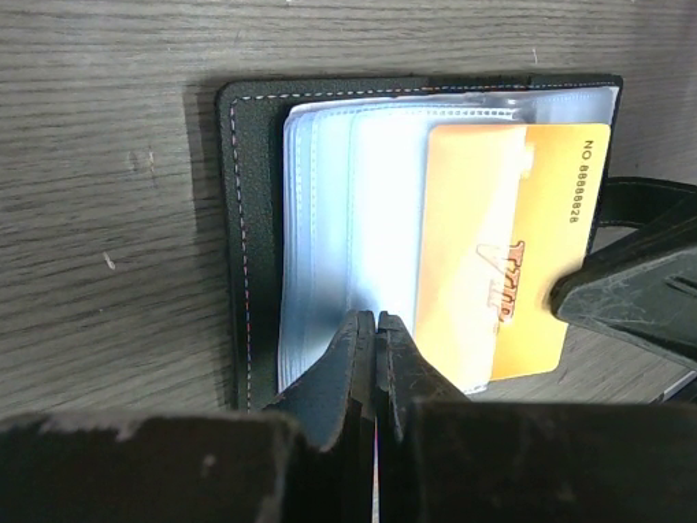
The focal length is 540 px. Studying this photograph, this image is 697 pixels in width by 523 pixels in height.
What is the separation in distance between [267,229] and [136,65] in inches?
1.71

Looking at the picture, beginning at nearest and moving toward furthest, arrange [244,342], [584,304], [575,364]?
[244,342]
[584,304]
[575,364]

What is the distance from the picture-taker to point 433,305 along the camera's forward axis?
0.511ft

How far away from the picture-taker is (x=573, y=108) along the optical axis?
173mm

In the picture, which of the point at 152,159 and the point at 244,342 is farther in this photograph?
the point at 244,342

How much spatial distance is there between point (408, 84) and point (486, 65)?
35 millimetres

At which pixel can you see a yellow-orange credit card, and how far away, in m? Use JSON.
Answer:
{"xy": [514, 249], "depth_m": 0.156}

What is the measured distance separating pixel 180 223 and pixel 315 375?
0.047 meters

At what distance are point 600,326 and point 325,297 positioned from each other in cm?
9.0

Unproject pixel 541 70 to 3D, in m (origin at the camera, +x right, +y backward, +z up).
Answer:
(0.063, -0.170, 0.062)

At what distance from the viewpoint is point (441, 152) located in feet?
0.453

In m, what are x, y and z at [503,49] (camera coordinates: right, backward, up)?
(0.046, -0.157, 0.063)

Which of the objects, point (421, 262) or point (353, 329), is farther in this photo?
point (421, 262)

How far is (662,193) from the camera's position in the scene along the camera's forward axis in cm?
20.0

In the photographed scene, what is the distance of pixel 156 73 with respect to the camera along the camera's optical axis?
107 millimetres

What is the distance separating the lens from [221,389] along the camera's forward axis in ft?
0.460

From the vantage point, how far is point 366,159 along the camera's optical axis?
0.434 feet

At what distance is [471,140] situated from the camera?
0.138 metres
